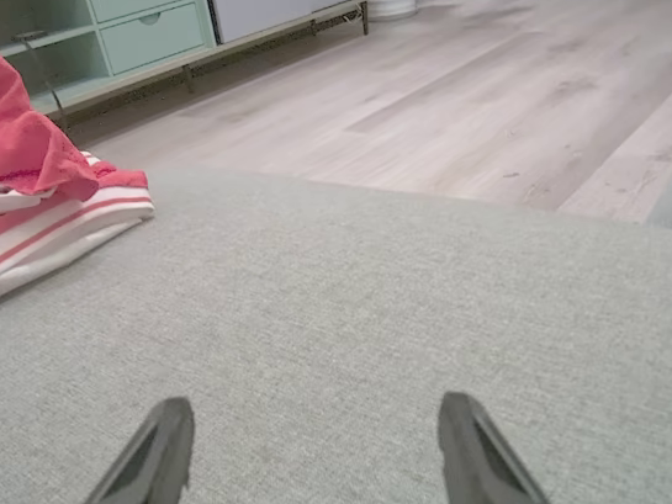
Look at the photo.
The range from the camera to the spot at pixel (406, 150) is 62 inches.
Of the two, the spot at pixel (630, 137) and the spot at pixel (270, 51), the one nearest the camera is the spot at pixel (630, 137).
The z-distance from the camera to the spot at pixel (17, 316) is 12 inches.
